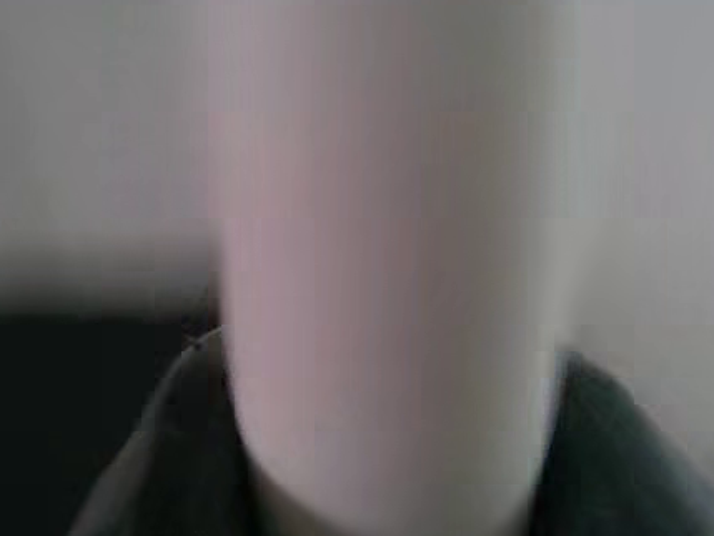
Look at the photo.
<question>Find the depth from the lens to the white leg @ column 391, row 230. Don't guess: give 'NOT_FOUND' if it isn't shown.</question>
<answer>5.6 centimeters</answer>
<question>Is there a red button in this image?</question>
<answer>No</answer>
